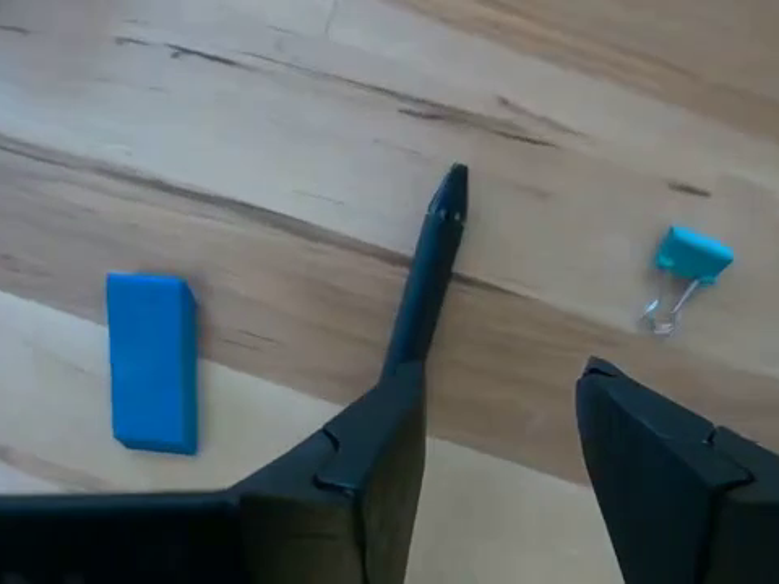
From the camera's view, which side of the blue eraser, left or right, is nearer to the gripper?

right

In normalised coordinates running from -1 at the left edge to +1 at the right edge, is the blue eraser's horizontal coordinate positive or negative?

negative

